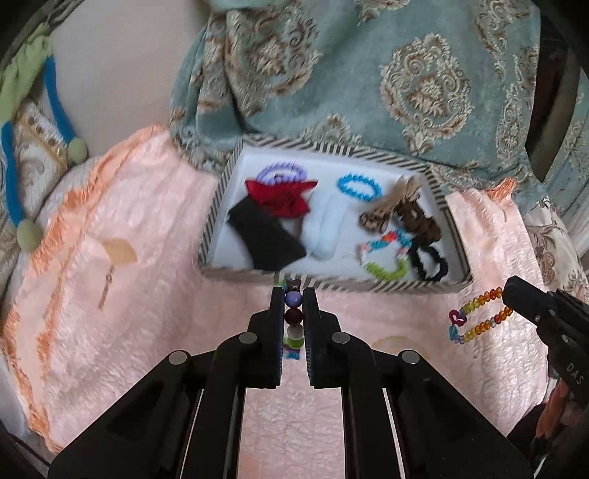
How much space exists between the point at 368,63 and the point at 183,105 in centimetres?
32.3

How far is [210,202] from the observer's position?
287 mm

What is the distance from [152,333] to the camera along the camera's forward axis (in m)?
0.167

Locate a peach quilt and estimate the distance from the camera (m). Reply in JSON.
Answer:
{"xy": [129, 313], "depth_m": 0.198}

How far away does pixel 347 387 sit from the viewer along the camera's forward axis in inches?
2.33

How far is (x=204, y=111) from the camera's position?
1.007 ft

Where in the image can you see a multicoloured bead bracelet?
(293, 299)

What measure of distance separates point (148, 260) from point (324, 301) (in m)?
0.215

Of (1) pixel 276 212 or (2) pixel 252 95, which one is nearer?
(1) pixel 276 212

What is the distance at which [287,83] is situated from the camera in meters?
0.313

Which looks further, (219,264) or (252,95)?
(252,95)

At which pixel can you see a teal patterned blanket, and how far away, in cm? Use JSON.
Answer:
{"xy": [368, 73], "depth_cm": 29.5}

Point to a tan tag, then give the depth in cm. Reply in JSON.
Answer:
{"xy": [119, 250], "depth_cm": 24.2}

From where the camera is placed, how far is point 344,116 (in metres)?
0.347

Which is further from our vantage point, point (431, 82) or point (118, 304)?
point (431, 82)

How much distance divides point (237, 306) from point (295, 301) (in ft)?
0.407

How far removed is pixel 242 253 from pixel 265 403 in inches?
6.40

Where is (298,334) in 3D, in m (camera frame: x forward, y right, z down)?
(0.115, 0.004, 0.049)

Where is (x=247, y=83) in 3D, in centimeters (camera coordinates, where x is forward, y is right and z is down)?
(29.4, -7.0, -25.1)

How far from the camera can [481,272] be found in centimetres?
26.3

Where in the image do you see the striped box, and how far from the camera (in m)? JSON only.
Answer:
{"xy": [331, 282], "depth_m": 0.217}

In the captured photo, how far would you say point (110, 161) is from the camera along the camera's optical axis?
332 mm
